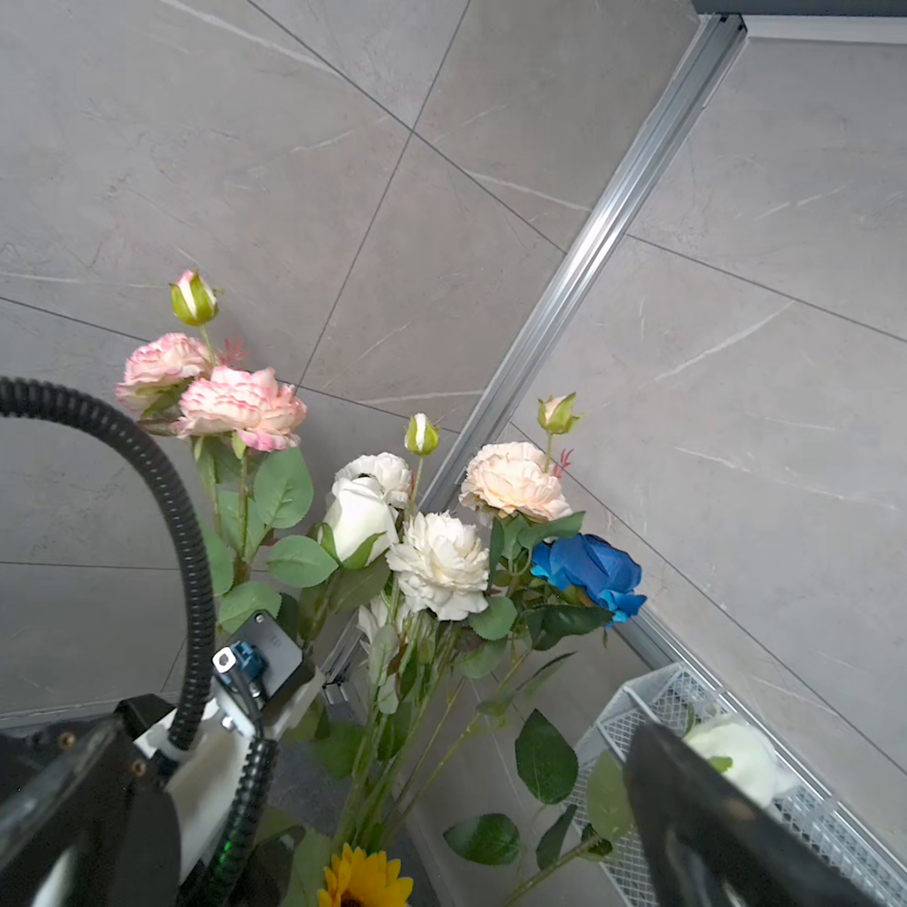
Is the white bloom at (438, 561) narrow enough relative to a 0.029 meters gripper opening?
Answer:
nope
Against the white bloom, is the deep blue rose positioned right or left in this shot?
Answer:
right
